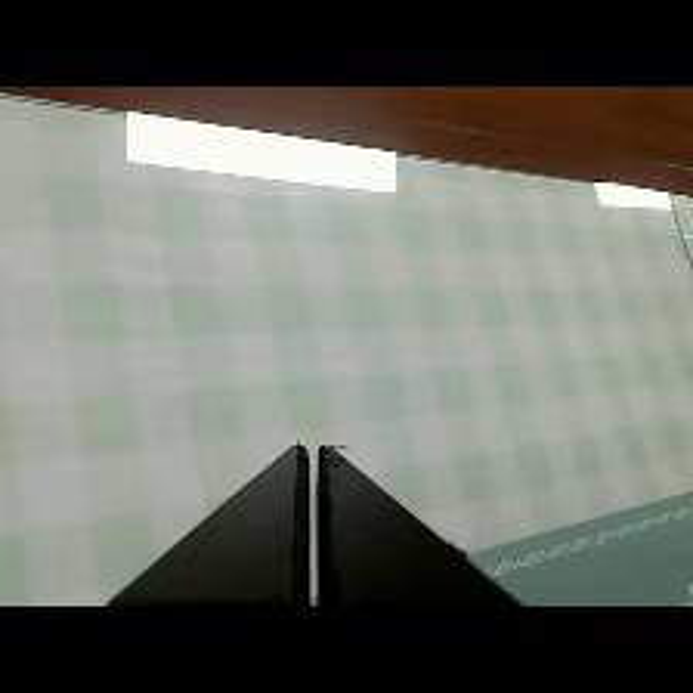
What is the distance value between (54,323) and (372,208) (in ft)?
1.004

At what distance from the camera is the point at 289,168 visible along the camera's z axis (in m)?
0.621

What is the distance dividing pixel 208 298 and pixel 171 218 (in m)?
0.066

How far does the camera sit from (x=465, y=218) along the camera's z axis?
72.6 cm

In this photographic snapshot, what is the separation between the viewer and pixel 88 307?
19.18 inches

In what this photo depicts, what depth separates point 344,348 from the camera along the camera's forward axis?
0.593 metres

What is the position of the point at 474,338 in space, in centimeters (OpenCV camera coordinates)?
(13.9, -1.8, 67.9)

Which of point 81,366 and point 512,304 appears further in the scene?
point 512,304

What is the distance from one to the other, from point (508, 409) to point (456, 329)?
0.087 metres

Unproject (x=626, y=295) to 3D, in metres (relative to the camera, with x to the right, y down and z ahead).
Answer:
(0.341, -0.071, 0.836)

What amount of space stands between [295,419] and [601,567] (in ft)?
1.105

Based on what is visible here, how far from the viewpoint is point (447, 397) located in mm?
637

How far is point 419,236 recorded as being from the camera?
0.681 metres

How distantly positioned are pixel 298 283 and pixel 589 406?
1.110 ft

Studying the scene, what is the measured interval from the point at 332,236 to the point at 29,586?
0.354 m

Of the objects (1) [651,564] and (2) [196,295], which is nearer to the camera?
(2) [196,295]

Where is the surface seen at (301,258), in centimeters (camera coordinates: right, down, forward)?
(-1.7, -8.1, 59.8)

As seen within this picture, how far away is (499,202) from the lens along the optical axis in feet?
2.504

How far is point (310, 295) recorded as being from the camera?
1.939 feet

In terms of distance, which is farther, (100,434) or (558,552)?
(558,552)

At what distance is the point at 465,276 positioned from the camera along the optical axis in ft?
2.293
